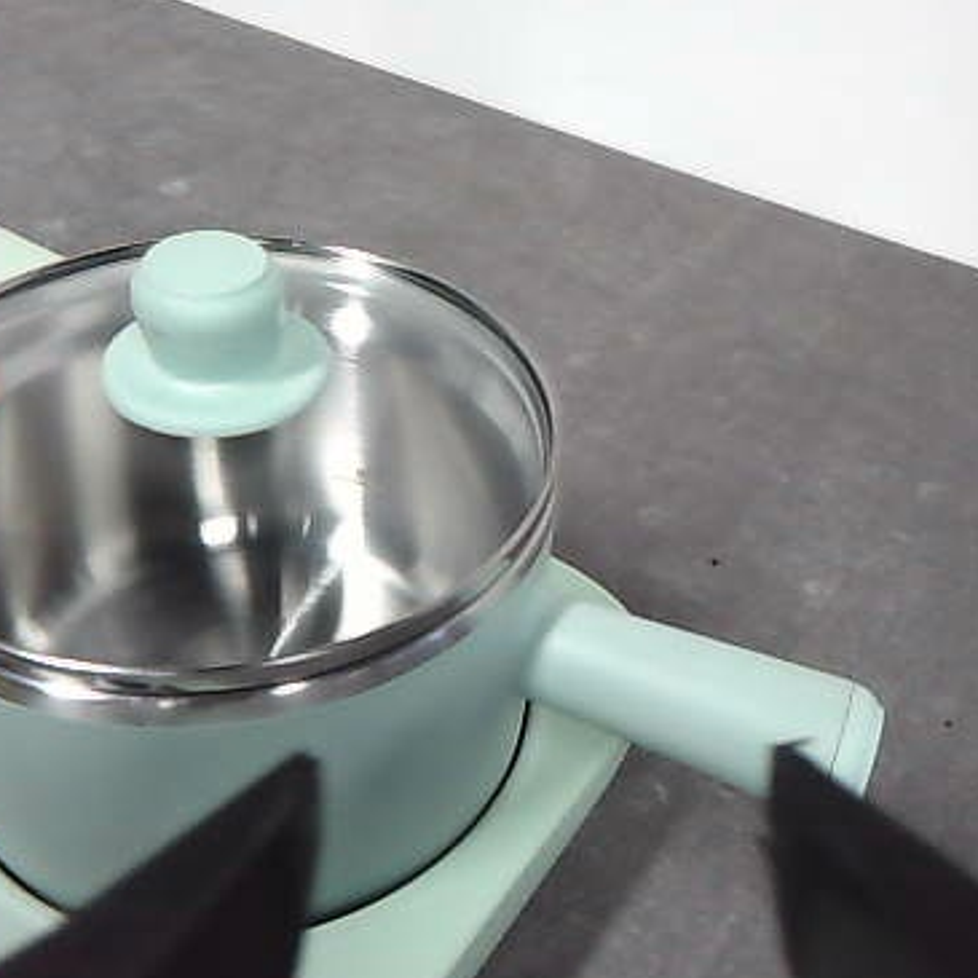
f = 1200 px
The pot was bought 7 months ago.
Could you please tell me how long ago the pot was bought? 7 months ago.
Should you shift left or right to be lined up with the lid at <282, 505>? Left.
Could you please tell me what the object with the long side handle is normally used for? It is a cooking pot, normally used for heating or cooking food.
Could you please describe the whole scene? A mint-green pot with a clear, metal-rimmed lid sits on a pale green base on a dark grey surface. Its handle points to the right, and a white area is visible in the upper right. Two dark gripper fingers reach in from the bottom of the view.
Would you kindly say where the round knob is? On top of the glass lid.
